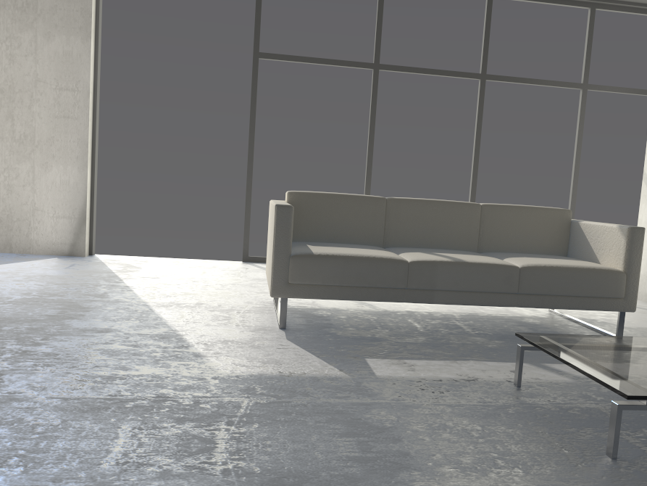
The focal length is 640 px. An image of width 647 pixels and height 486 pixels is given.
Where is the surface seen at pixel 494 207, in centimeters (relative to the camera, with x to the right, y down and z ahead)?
(100, -21, 374)

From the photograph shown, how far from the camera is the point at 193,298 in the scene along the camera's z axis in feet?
12.2

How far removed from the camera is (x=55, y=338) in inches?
104

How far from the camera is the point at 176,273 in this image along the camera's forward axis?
467cm

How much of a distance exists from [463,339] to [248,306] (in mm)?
1201

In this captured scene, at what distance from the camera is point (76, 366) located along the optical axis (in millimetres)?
2280

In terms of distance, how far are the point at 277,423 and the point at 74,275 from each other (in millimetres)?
2876

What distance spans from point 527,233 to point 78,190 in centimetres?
348

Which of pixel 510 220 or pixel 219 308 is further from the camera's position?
pixel 510 220

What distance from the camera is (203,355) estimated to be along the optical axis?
252 centimetres

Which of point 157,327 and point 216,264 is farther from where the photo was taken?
point 216,264

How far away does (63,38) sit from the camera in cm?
506

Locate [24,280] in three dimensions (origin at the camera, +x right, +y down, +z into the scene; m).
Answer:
(-1.83, 0.23, 3.97)

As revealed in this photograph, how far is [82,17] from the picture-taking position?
199 inches

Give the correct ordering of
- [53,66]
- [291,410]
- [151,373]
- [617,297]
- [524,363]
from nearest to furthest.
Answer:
[291,410]
[151,373]
[524,363]
[617,297]
[53,66]

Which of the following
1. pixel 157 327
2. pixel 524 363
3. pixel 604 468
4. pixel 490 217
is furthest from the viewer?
pixel 490 217

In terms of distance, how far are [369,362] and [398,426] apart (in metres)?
0.70

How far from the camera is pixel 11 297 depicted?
3436 mm

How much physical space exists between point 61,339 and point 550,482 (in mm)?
1952

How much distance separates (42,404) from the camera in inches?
74.5

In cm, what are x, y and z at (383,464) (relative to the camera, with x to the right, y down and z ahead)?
(15, 56, 161)

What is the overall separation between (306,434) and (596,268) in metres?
2.07

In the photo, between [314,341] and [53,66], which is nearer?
[314,341]
